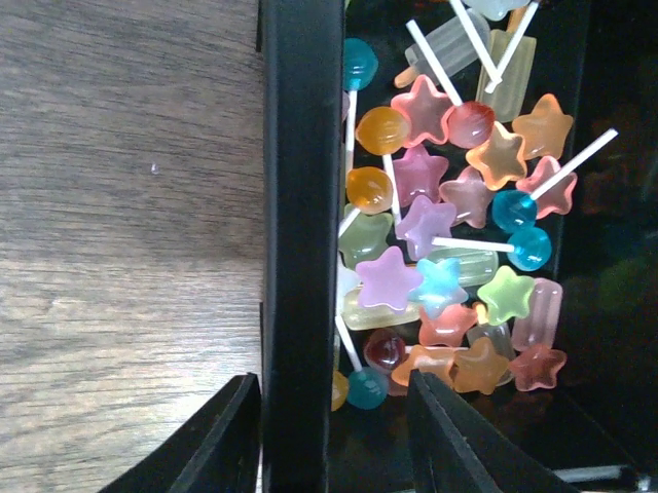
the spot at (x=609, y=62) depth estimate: 12.4 cm
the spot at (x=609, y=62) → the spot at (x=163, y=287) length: 15.6 cm
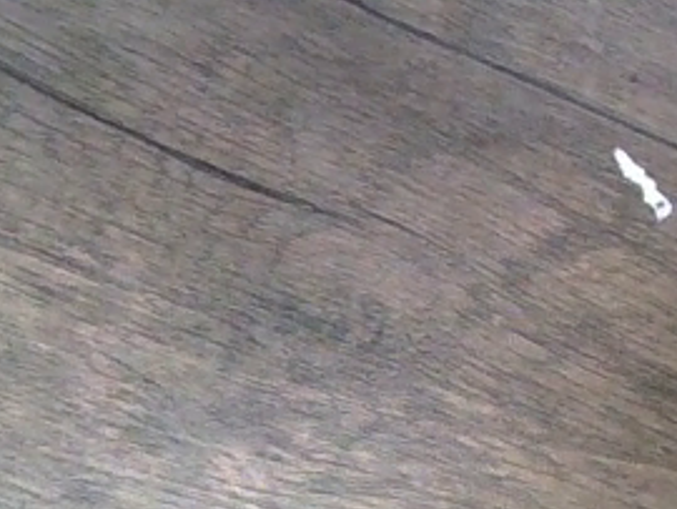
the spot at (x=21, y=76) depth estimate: 15.0 cm
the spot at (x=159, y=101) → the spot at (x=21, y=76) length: 2.0 cm
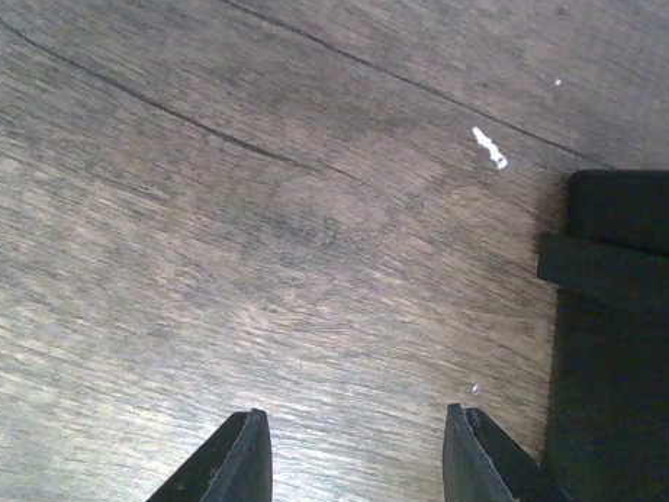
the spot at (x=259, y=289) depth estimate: 15.6 cm
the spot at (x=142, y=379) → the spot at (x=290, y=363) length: 3.9 cm
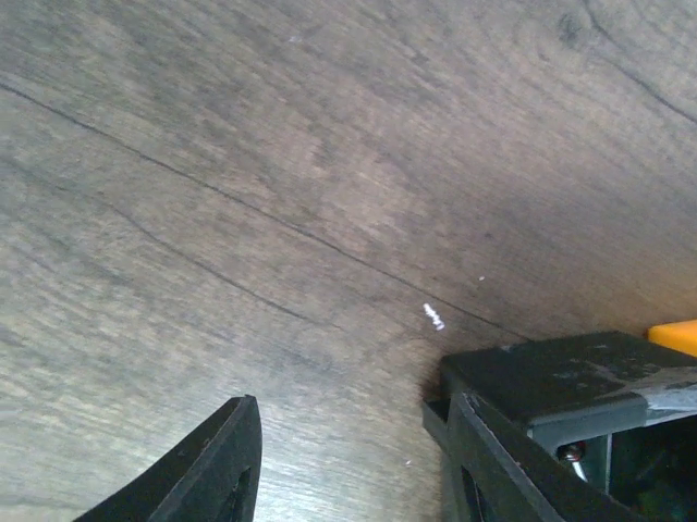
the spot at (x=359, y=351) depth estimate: 19.0 cm
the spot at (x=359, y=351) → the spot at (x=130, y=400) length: 9.6 cm
